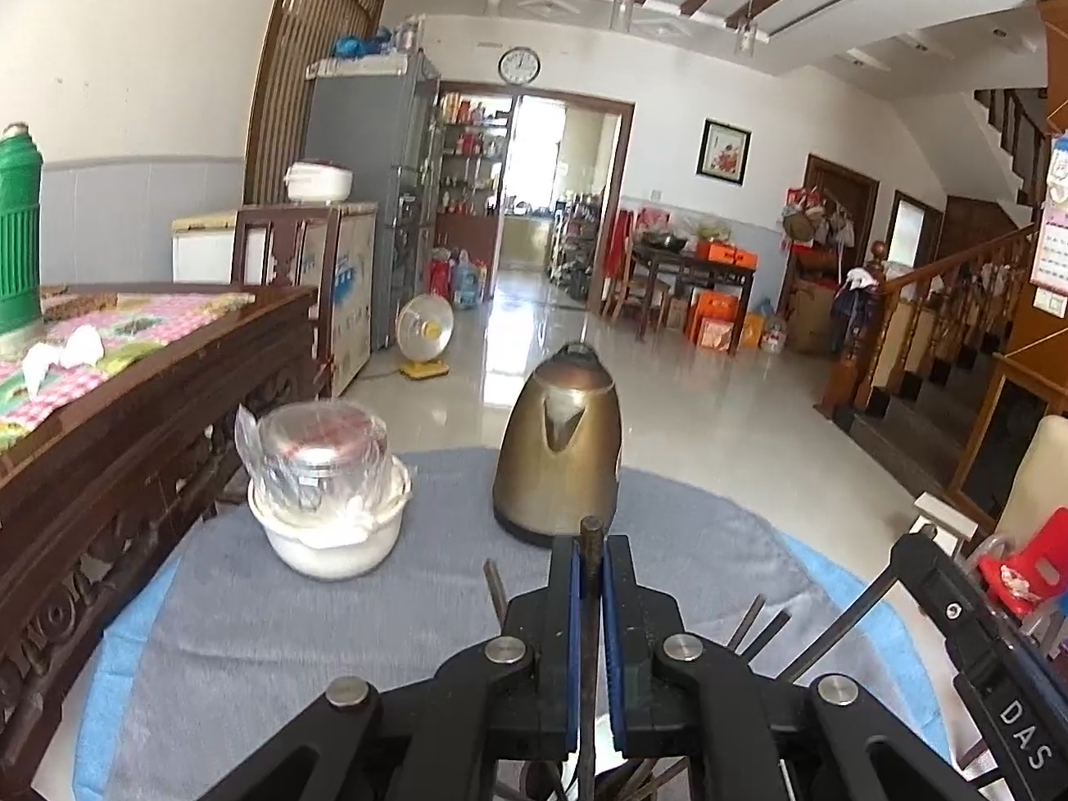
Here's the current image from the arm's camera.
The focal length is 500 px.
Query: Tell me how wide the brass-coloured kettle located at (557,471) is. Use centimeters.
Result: 13.6
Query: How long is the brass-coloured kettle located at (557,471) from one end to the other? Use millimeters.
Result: 228
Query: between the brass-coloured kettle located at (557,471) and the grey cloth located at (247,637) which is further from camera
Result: brass-coloured kettle
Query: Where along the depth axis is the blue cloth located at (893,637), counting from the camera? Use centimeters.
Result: 47.8
